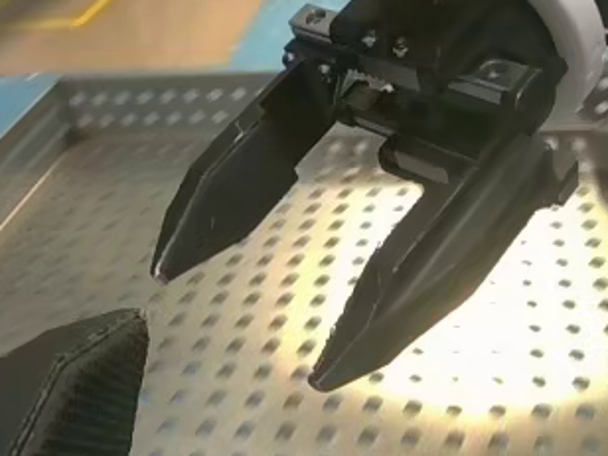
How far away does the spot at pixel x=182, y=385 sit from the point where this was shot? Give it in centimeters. I'd estimate 29.6 centimeters.
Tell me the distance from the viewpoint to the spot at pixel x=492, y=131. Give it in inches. I'd say 7.3 inches.
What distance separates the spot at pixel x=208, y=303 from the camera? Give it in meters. The camera is 0.337 meters from the spot at pixel x=208, y=303.
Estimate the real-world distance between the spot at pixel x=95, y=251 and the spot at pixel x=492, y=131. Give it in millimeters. 246 millimeters
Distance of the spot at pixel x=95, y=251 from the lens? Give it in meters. I'd estimate 0.380 meters.
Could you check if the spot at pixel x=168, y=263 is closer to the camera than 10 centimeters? no
